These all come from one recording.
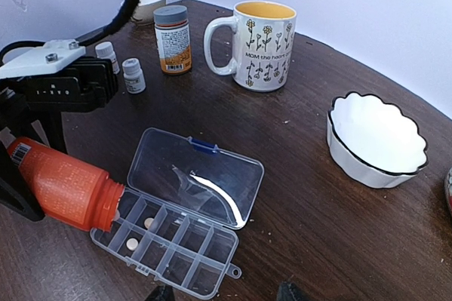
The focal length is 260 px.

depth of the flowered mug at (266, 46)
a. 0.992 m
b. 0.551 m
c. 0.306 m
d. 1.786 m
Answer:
c
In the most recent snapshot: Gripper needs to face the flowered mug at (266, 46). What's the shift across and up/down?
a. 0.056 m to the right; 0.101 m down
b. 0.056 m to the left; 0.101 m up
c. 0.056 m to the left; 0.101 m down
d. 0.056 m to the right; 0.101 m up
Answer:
d
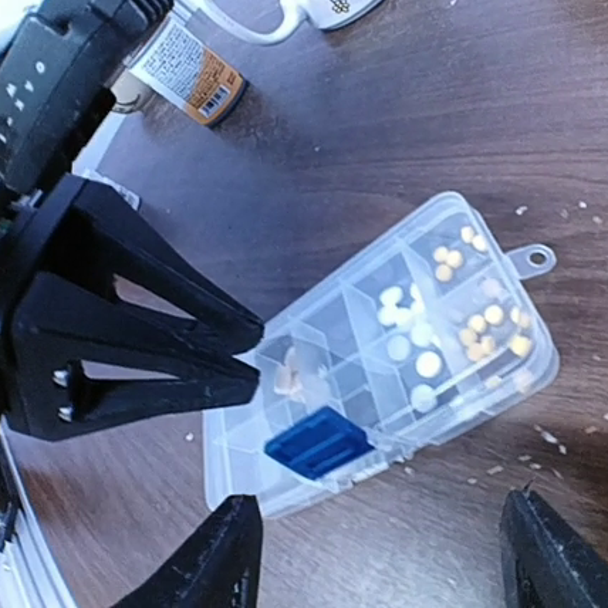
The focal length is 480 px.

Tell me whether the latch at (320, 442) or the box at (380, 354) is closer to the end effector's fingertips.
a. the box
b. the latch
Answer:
b
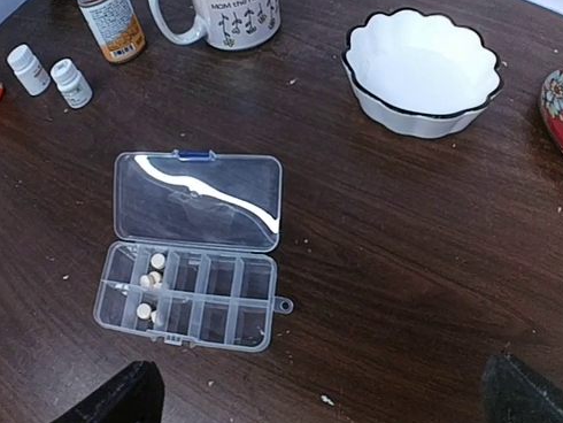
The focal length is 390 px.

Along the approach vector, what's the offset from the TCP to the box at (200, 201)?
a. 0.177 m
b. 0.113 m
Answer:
a
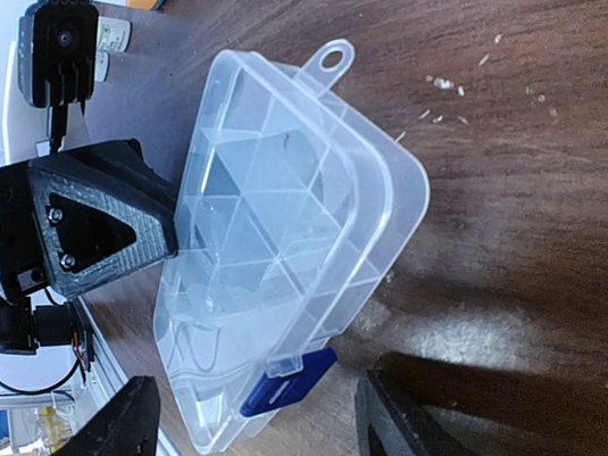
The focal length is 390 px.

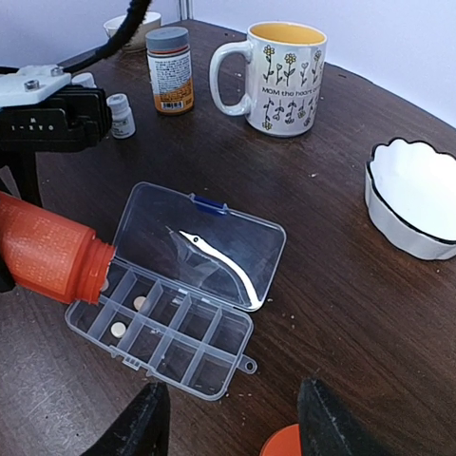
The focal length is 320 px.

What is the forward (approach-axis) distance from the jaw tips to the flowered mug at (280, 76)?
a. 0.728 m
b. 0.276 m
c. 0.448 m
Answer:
b
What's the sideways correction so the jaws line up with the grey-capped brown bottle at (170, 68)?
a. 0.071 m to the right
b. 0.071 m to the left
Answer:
b
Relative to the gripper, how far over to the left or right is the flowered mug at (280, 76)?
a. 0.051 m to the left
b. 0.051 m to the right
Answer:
b
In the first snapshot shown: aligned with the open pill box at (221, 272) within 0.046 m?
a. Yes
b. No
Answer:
b
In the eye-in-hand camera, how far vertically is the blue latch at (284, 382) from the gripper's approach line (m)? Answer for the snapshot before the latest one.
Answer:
0.002 m up
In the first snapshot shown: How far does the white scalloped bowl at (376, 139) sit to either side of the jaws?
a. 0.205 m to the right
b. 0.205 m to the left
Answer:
a
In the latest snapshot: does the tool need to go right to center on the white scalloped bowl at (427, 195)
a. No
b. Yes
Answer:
b
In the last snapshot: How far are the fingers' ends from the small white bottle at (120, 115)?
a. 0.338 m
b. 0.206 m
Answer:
a
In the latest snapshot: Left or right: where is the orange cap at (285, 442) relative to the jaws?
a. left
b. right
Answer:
b
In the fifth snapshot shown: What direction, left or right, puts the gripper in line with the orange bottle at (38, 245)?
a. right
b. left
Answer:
b
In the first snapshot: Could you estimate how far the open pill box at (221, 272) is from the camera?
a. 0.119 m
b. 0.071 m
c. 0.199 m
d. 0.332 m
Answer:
c
